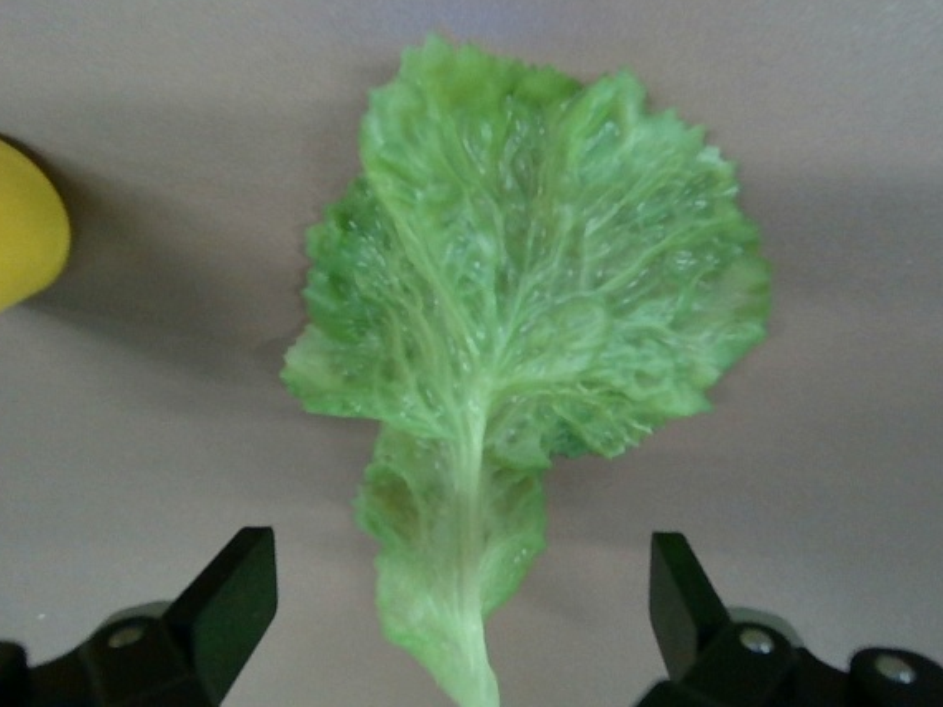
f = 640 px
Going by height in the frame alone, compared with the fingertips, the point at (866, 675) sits lower.
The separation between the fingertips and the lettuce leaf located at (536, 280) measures 0.070m.
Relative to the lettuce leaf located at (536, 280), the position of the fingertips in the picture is lower.
